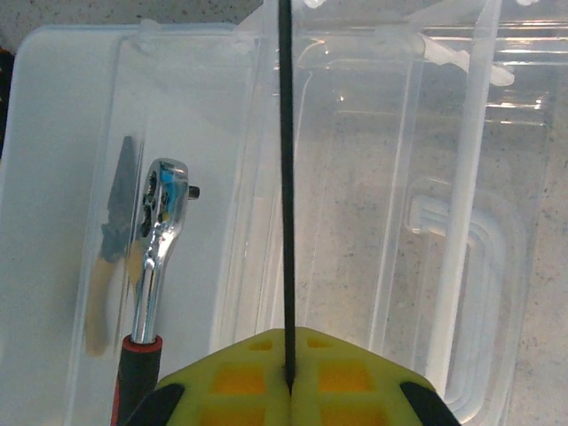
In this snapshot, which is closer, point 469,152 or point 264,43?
point 469,152

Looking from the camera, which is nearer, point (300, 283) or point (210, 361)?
point (210, 361)

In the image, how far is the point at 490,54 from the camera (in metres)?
0.095

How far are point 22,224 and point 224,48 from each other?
169 mm

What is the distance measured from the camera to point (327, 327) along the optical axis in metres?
0.224

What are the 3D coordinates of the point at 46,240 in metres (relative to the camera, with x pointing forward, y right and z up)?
(0.231, -0.160, -0.016)

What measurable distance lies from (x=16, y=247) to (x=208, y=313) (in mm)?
126

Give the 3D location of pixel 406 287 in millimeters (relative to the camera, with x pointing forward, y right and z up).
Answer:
(212, 74, -43)

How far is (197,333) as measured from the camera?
24.4cm

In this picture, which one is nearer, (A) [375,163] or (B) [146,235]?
(B) [146,235]

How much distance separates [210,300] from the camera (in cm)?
24.3

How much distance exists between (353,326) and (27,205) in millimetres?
219

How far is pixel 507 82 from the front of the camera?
200 millimetres

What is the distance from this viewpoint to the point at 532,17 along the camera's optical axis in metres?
0.198

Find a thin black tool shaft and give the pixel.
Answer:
(286, 178)

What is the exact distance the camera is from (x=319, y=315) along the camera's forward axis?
22.5 cm

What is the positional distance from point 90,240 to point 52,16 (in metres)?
0.193

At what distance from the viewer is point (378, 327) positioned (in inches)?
8.49
